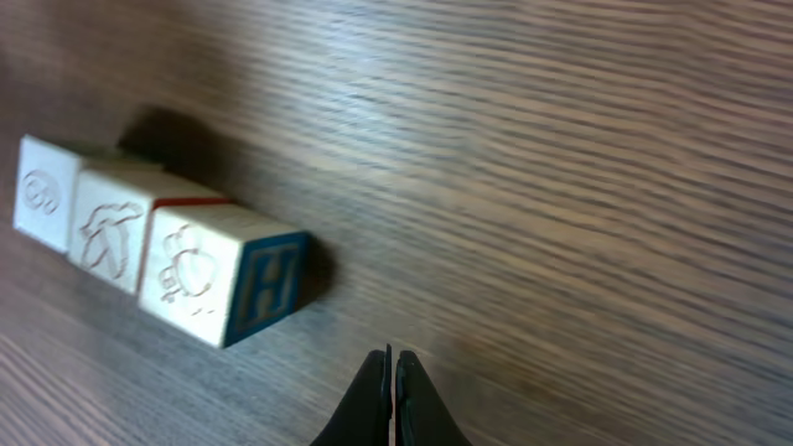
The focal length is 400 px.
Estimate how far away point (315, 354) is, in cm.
12.6
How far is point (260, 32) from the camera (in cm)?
12.5
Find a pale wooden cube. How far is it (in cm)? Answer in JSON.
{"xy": [227, 254], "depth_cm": 9.8}
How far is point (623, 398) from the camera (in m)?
0.096
